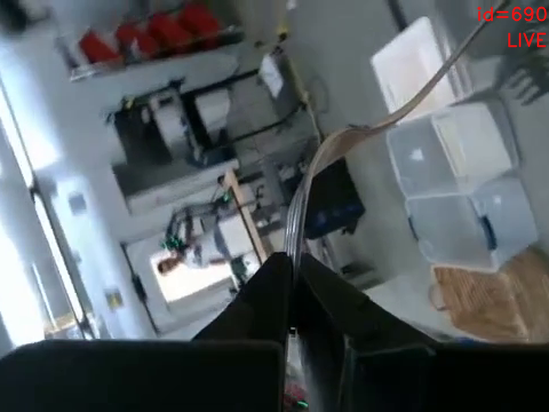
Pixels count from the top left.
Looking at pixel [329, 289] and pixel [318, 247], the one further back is pixel [318, 247].
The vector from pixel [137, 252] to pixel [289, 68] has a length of 2.38 m.
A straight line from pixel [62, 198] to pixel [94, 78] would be 1.26 m long.
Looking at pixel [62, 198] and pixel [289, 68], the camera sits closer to pixel [289, 68].
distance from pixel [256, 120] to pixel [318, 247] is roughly 1.54 m
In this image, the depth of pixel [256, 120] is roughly 3.72 m.
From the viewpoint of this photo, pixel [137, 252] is 3.82 m away.
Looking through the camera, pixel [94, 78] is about 3.61 m away.
